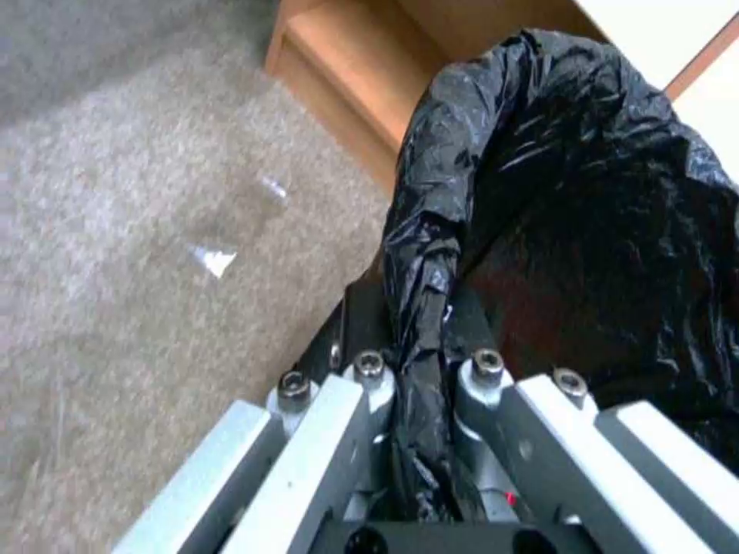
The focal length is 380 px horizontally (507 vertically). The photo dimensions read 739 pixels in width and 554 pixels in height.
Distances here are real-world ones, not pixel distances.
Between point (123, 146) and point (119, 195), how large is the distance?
48mm

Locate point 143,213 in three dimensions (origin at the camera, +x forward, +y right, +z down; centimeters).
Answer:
(35.8, -21.7, -4.7)

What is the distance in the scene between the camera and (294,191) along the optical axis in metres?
0.468

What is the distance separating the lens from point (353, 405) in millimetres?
84

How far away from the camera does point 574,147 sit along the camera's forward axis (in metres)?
0.184

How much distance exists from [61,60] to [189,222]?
0.184 metres

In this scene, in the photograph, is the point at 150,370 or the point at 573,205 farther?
the point at 150,370

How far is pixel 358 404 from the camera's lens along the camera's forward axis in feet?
0.281

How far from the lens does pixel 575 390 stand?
88 millimetres

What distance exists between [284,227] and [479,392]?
371 millimetres

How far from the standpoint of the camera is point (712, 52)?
333mm

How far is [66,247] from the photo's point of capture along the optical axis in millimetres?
312

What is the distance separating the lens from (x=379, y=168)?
542mm

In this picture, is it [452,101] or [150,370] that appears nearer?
[452,101]

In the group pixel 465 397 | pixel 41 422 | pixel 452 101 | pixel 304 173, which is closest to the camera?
pixel 465 397

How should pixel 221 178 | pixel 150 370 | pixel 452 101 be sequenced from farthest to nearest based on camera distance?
1. pixel 221 178
2. pixel 150 370
3. pixel 452 101

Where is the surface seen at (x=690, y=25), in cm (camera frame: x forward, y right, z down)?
(32.5, 27.8, -16.6)

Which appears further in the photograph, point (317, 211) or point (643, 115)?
point (317, 211)

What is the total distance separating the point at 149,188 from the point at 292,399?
35.6cm

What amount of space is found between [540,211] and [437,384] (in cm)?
13.7

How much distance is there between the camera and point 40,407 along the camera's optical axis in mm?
261

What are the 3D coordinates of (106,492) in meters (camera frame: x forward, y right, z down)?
(0.260, -0.184, 0.112)
